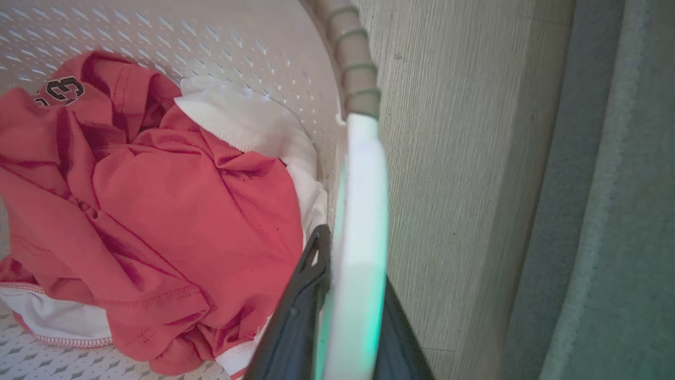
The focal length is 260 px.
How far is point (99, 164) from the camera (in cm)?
17.3
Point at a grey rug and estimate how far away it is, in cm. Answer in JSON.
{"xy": [606, 211], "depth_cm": 10.5}
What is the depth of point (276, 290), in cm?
16.9
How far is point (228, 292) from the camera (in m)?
0.170
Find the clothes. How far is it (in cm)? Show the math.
Location: (174, 211)
Edges: (113, 344), (184, 79)
Apparent size = √((184 − 113)² + (344 − 79)²) = 274 px
Actual size ≈ 17.7 cm
Depth = focal length × actual size / apparent size = 260 × 17.7 / 274 = 16.8 cm
